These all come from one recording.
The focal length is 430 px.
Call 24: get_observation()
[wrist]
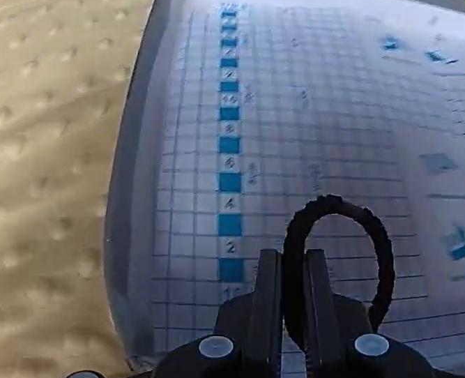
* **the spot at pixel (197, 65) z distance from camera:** 22.5 cm
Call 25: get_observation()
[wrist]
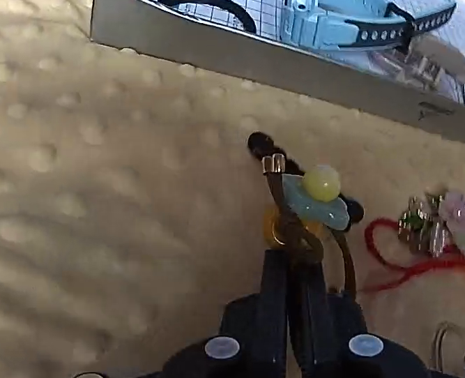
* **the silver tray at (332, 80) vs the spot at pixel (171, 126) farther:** The silver tray at (332, 80)
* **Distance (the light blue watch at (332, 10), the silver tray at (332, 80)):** 3.8 cm
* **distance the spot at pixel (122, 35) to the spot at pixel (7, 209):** 9.8 cm
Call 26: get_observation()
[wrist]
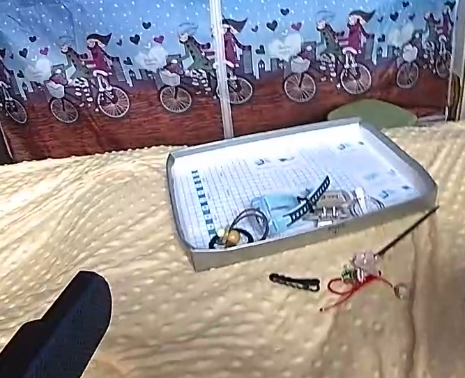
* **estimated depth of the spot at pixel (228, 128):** 130.9 cm
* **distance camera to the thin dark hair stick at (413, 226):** 53.3 cm
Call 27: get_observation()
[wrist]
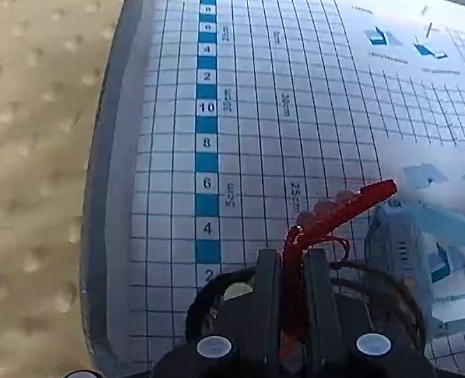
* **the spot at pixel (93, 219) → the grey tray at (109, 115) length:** 4.5 cm
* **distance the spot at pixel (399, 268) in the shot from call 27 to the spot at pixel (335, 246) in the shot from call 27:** 2.9 cm
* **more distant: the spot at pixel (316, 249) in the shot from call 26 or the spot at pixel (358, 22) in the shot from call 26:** The spot at pixel (358, 22) in the shot from call 26
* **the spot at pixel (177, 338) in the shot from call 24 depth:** 14.7 cm
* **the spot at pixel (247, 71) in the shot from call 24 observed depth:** 22.7 cm
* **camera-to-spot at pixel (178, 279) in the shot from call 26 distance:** 49.0 cm
